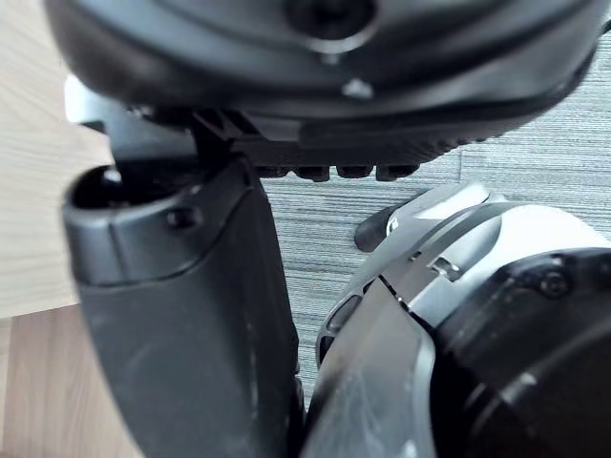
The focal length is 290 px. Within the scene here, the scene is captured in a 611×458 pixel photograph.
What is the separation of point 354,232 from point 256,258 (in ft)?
1.891

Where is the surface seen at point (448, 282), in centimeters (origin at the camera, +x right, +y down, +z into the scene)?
(3.7, 1.3, 7.8)

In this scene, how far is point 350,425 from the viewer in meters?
0.063

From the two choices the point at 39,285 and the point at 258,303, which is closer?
the point at 258,303

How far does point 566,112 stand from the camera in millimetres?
559

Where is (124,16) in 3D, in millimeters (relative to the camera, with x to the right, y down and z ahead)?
(-27, -31, 41)

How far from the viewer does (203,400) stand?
0.181 ft

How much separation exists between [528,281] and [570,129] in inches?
27.46

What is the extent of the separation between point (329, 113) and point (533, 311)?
0.199ft

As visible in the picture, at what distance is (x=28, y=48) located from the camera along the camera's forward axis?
0.340 meters

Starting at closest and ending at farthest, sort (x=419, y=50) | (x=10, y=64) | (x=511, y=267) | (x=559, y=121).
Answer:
(x=419, y=50)
(x=511, y=267)
(x=10, y=64)
(x=559, y=121)

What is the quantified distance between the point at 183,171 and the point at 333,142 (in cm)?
3.4

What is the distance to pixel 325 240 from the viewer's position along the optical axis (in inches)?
25.60

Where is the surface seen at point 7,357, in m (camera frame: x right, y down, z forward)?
(-0.779, 0.319, 0.721)

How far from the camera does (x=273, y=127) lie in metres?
0.061

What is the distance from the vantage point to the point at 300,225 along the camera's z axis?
66.4 centimetres

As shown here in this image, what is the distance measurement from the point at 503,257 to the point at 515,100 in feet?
0.121

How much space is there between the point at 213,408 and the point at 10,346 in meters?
1.038

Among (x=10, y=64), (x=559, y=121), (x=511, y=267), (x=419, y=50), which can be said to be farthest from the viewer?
(x=559, y=121)

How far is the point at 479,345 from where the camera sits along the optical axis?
0.065 metres

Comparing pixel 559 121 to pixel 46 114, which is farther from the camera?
pixel 559 121

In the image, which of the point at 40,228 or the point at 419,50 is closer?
the point at 419,50

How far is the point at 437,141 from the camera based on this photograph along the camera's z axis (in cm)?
7.2
